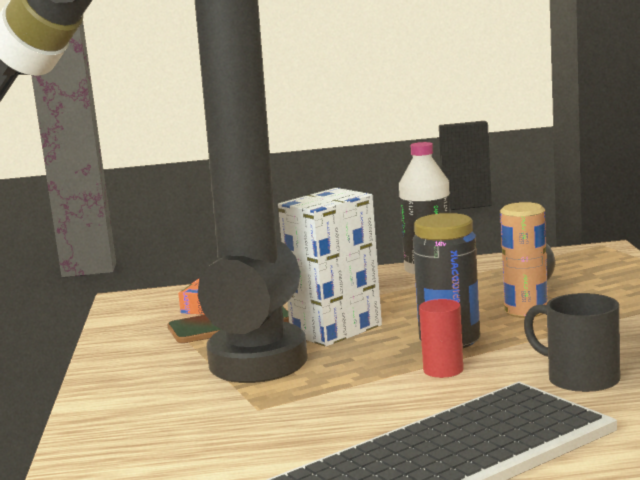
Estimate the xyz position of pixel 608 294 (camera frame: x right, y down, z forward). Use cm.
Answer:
(36.7, 6.9, 143.8)

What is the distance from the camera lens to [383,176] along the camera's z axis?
5.203 metres

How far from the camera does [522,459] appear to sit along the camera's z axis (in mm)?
998

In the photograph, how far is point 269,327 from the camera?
126.4 centimetres

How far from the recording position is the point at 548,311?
3.832ft

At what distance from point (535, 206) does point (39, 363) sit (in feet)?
7.115

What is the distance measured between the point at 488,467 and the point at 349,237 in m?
0.420

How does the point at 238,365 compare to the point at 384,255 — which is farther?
the point at 384,255

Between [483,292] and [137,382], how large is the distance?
18.77 inches

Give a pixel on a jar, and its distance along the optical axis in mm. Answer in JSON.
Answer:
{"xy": [448, 267], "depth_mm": 1265}

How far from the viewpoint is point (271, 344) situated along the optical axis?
49.80 inches

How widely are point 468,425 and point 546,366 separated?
20.0 centimetres

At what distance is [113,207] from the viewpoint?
5.050 meters

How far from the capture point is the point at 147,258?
4.189 meters

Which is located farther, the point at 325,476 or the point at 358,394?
the point at 358,394

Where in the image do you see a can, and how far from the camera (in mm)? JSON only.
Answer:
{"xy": [523, 257], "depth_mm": 1355}

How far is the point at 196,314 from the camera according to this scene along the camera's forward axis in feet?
4.920

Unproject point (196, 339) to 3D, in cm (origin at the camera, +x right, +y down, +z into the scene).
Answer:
(-15.2, 12.3, 139.6)

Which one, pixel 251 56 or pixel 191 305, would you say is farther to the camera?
pixel 191 305
